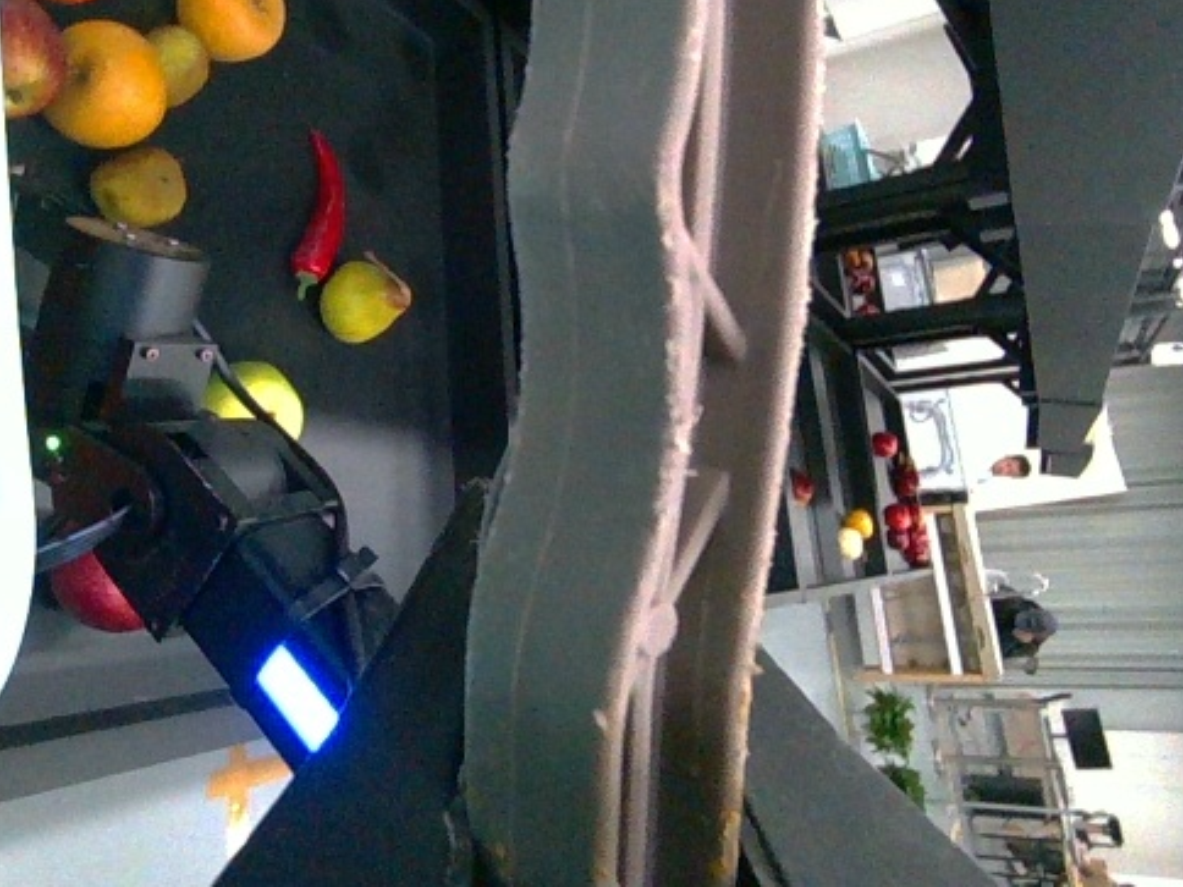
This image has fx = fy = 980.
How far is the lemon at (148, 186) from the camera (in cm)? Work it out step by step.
Actual span ≈ 5.9 cm
Edge pixels: (91, 186), (184, 186)
Span in the image = 184 - 91 = 93 px
Depth = focal length * actual span / span in the image = 980 * 5.9 / 93 = 62.2 cm
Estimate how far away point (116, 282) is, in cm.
36.6
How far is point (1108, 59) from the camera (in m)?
0.480
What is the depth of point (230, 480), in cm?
35.1
